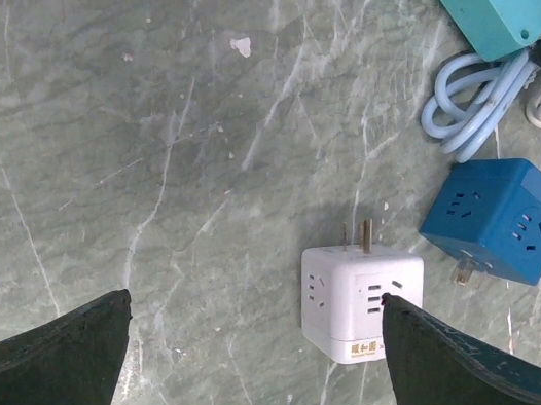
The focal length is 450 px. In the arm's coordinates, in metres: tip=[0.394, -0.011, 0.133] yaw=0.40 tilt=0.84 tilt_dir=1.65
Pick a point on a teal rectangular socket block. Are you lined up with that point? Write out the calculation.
Teal rectangular socket block: pixel (496, 223)
Where the gripper would land if lowered straight down: (195, 258)
Gap right in the image ~ 0.167 m
Gap up in the image ~ 0.022 m
Image right, in the arm's axes = (cos(yaw), sin(yaw)) = (cos(0.40), sin(0.40)) = (0.921, 0.389)
Image up, in the arm's axes = (-sin(yaw), cos(yaw)) = (-0.389, 0.921)
Move = gap right * image right + gap up * image up = 0.167 * (0.921, 0.389) + 0.022 * (-0.389, 0.921) = (0.145, 0.085) m
Goal = tip + move = (0.394, -0.011) + (0.145, 0.085) = (0.539, 0.074) m
Distance to move = sqrt(0.145**2 + 0.085**2) = 0.168 m
Lined up (within 0.02 m)? 0.168 >= 0.02, so no
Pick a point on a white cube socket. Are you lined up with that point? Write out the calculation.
White cube socket: pixel (348, 277)
Where the gripper would land if lowered straight down: (195, 258)
Gap right in the image ~ 0.070 m
Gap up in the image ~ -0.006 m
Image right, in the arm's axes = (cos(yaw), sin(yaw)) = (cos(0.40), sin(0.40)) = (0.921, 0.389)
Image up, in the arm's axes = (-sin(yaw), cos(yaw)) = (-0.389, 0.921)
Move = gap right * image right + gap up * image up = 0.070 * (0.921, 0.389) + (-0.006) * (-0.389, 0.921) = (0.067, 0.022) m
Goal = tip + move = (0.394, -0.011) + (0.067, 0.022) = (0.461, 0.011) m
Distance to move = sqrt(0.067**2 + 0.022**2) = 0.071 m
Lined up (within 0.02 m)? 0.071 >= 0.02, so no
